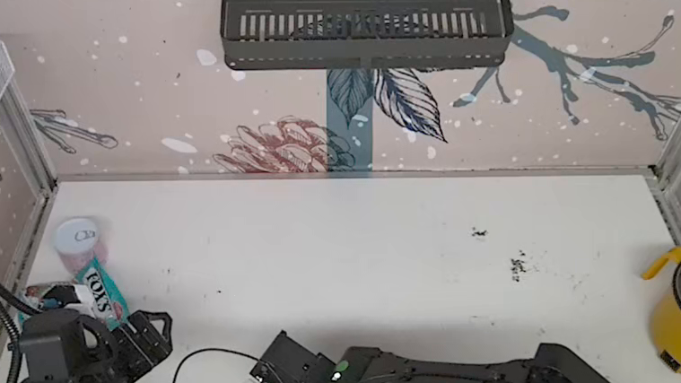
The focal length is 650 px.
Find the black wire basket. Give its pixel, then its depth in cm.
(340, 19), 108.1 cm
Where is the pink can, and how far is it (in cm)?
(79, 242), 107.5 cm
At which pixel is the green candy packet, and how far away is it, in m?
(116, 297), 1.036 m
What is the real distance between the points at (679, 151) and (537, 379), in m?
0.859
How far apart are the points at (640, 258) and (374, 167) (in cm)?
49.6
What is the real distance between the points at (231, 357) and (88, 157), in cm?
68.7
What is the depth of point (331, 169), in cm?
126.9
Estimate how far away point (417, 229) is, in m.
1.157
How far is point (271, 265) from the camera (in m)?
1.103
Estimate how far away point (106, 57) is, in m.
1.085
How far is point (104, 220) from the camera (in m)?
1.163
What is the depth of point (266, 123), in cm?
119.9
